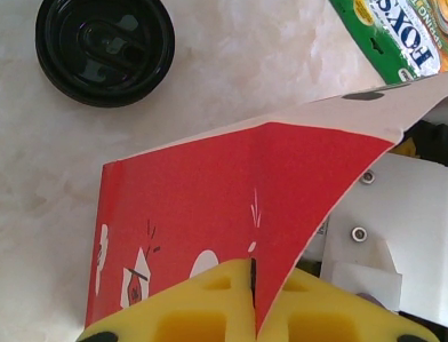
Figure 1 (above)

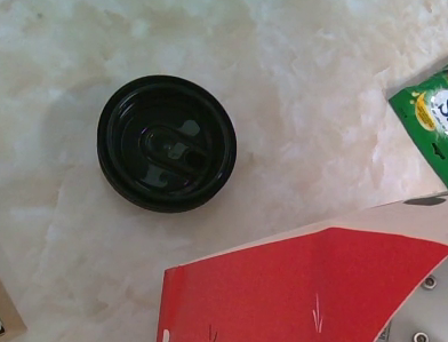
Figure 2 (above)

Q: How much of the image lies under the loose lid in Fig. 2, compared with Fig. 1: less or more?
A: less
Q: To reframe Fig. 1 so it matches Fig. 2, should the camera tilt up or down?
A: up
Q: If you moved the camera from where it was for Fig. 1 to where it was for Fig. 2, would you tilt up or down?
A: up
